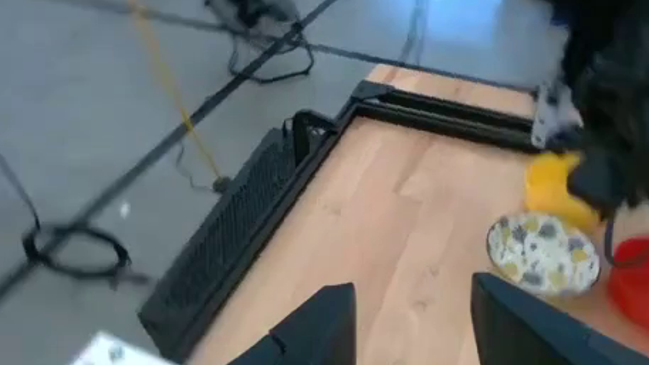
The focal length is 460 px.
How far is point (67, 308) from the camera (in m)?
1.486
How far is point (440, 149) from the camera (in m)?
0.718
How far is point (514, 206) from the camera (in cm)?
62.8
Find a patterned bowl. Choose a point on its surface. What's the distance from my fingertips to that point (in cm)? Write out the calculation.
Where the fingertips would meet: pixel (410, 290), depth ≈ 11.0 cm
Patterned bowl: pixel (541, 253), depth ≈ 54.6 cm
Forward = object depth - fingertip depth = 54.6 - 11.0 = 43.6 cm
Right of the fingertips ≈ 19.7 cm
Down from the fingertips ≈ 3.3 cm
Straight-line distance = √(forward² + right² + down²) = √(43.6² + 19.7² + 3.3²) = 48.0 cm
